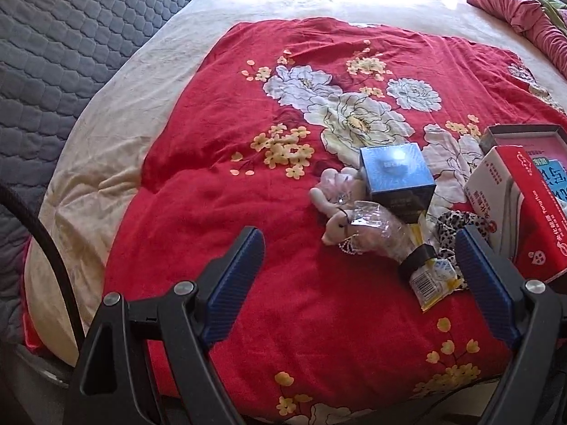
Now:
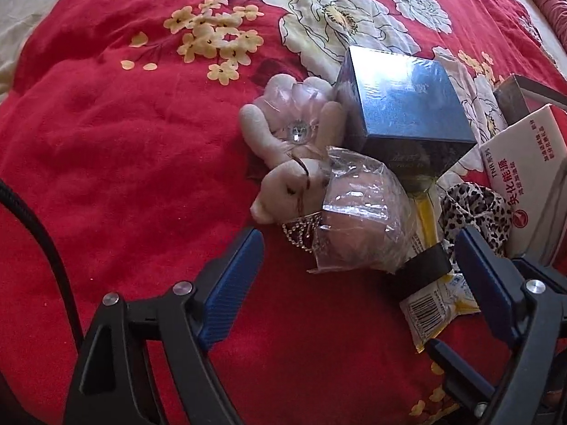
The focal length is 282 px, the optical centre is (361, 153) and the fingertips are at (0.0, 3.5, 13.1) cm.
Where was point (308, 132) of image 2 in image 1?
[346, 197]
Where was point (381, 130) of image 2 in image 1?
[379, 189]
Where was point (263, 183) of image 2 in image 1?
[327, 225]
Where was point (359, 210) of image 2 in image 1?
[368, 224]
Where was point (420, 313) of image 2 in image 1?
[420, 285]
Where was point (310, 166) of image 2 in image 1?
[348, 212]
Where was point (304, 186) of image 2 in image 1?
[346, 222]
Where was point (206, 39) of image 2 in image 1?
[280, 153]
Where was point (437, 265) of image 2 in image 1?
[424, 255]
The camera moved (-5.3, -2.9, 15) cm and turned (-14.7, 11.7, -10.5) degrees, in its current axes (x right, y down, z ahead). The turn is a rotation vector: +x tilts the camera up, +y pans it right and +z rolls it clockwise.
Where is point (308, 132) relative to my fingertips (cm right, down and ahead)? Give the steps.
In image 1: (346, 197)
Lens distortion: small
With the camera's turn undone = (346, 197) rotated by (14.7, -11.7, 10.5) degrees = (286, 116)
Shift in x = 286 − 308 = -22 px
Pixels from centre = 286 − 361 = -75 px
Depth = (focal length × move right − pixels from centre × move ahead) ÷ shift = (282 × (-5.3) − (-75) × 15) ÷ (-22) = (-1494.6 − (-1125)) ÷ (-22) = -369.6 ÷ (-22) = 16.8 cm
Right of the camera = (x − centre x) × depth ÷ focal length = (308 − 361) × 16.8 ÷ 282 = -3.2 cm
Down from the camera = (y − centre y) × depth ÷ focal length = (132 − 153) × 16.8 ÷ 282 = -1.3 cm
From the fingertips = (right, down, depth) − fingertips = (-3.2, -1.3, 16.8) − (0.0, 3.5, 13.1) = (-3.2, -4.8, 3.7) cm
If I closed now, would that point be between the fingertips? no
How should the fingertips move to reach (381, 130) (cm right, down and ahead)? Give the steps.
In image 1: (379, 189)
Lens distortion: small
With the camera's turn undone = (379, 189) rotated by (14.7, -11.7, 10.5) degrees = (321, 114)
Shift in x = 321 − 381 = -60 px
Pixels from centre = 321 − 361 = -40 px
Depth = (focal length × move right − pixels from centre × move ahead) ÷ shift = (282 × (-5.3) − (-40) × 15) ÷ (-60) = (-1494.6 − (-600)) ÷ (-60) = -894.6 ÷ (-60) = 14.9 cm
Right of the camera = (x − centre x) × depth ÷ focal length = (381 − 361) × 14.9 ÷ 282 = 1.1 cm
Down from the camera = (y − centre y) × depth ÷ focal length = (130 − 153) × 14.9 ÷ 282 = -1.2 cm
From the fingertips = (right, down, depth) − fingertips = (1.1, -1.2, 14.9) − (0.0, 3.5, 13.1) = (1.1, -4.7, 1.8) cm
If I closed now, would that point be between the fingertips? no
